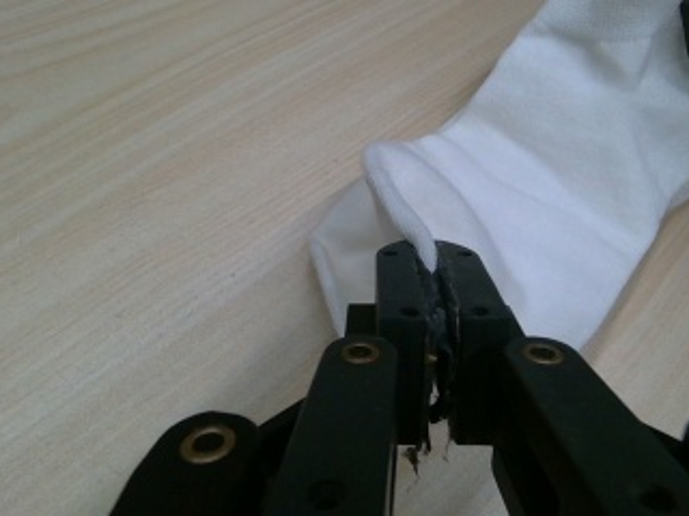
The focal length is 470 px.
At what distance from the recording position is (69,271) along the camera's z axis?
5.56 inches

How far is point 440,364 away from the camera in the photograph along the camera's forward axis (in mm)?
83

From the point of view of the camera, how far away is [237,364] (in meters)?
0.132

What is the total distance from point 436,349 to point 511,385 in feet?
0.063

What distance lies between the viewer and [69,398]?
0.410 ft

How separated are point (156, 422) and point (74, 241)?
6.1cm

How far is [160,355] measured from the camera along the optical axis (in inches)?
5.18

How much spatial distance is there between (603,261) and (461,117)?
0.073 m

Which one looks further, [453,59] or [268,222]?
[453,59]

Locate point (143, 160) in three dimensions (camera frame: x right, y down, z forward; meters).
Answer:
(-0.067, -0.033, 0.162)

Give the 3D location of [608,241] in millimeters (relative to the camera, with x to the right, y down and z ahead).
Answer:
(91, -6, 154)

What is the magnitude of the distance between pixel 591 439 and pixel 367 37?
191 mm

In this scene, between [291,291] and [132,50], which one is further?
[132,50]

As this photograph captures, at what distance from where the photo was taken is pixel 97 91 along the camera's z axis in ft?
0.573

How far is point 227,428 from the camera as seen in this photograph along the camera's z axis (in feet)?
0.202

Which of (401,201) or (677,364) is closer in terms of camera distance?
(401,201)

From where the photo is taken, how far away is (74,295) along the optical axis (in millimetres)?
138

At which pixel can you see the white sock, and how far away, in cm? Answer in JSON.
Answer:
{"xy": [573, 183], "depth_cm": 16.1}
